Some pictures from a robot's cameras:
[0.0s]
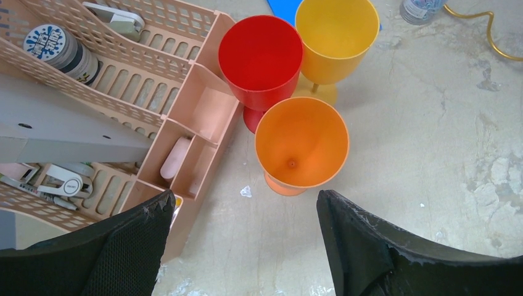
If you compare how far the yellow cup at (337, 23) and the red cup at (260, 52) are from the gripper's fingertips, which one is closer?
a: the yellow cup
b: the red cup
b
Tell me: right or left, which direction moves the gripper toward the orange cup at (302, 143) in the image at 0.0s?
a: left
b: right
b
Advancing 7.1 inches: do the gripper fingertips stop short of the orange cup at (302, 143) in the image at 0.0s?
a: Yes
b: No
b
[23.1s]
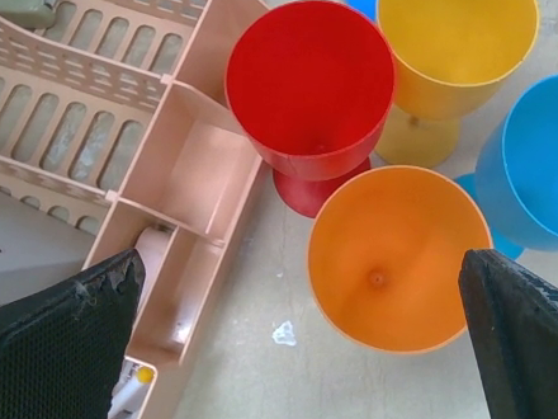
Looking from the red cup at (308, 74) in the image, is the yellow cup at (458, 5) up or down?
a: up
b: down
a
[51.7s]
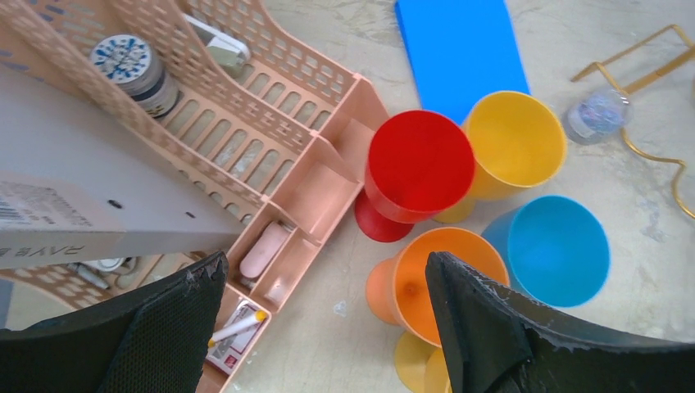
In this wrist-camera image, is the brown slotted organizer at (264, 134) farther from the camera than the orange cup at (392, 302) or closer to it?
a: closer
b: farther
b
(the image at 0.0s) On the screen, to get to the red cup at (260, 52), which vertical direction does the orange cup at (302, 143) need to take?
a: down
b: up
b
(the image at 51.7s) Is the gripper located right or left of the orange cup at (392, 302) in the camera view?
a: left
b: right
a
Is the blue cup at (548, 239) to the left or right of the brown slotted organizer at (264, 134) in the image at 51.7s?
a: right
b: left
a
